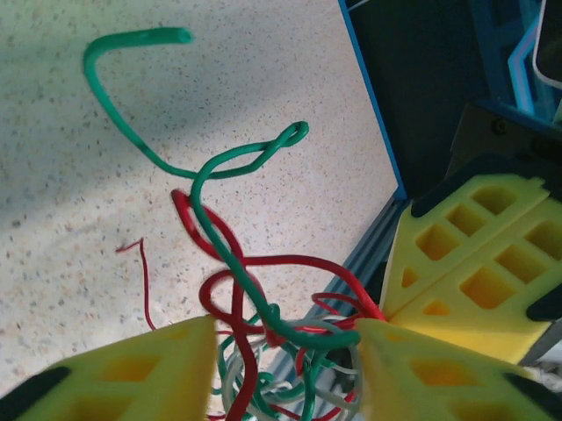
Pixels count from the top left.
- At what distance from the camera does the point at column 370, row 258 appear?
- Around 0.482 m.
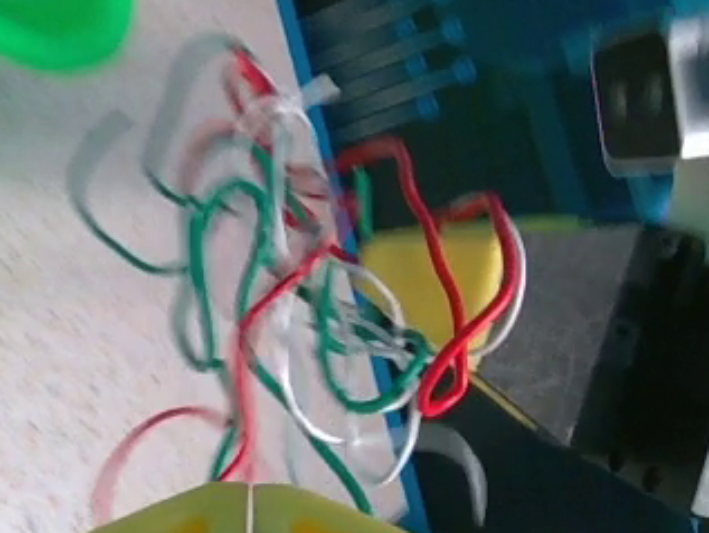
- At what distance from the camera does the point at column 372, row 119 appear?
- Around 0.788 m.
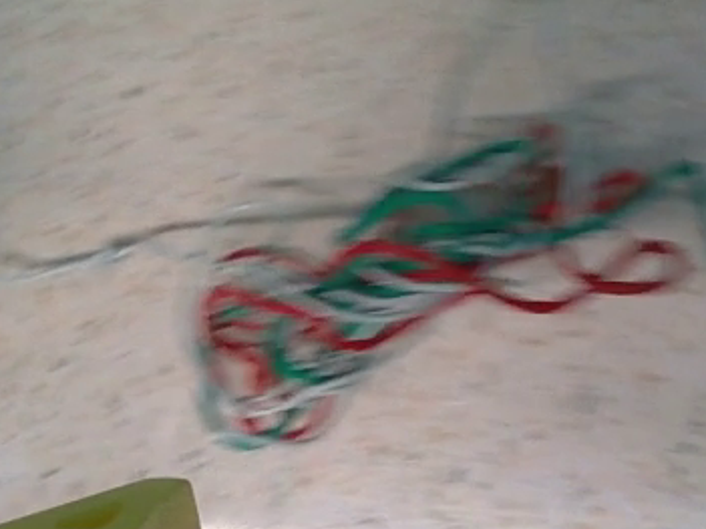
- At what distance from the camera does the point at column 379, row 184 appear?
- Around 0.223 m.
